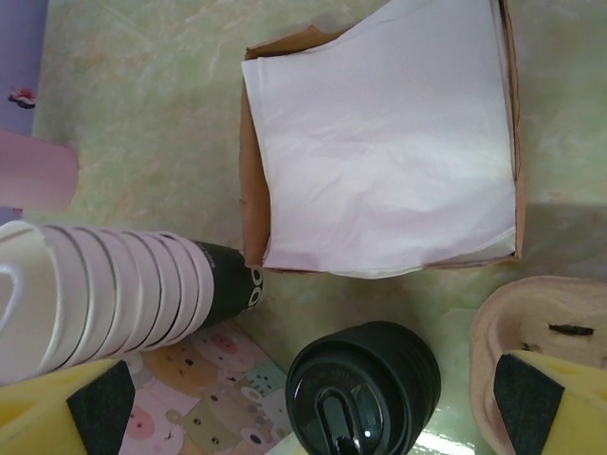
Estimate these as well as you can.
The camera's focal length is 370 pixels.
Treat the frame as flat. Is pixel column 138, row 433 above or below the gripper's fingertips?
Below.
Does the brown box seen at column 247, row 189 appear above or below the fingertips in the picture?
Above.
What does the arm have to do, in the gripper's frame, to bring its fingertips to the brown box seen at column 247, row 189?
Left: 2.1 inches; down: 1.3 inches; forward: 9.6 inches.
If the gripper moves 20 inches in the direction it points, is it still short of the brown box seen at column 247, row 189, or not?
No.
